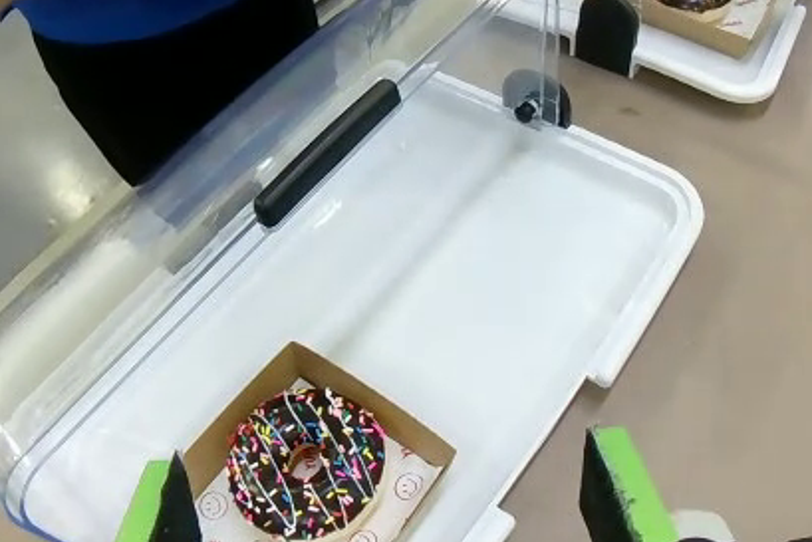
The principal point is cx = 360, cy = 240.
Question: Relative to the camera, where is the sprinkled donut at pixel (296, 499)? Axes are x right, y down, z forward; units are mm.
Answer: (-35, 144, 381)

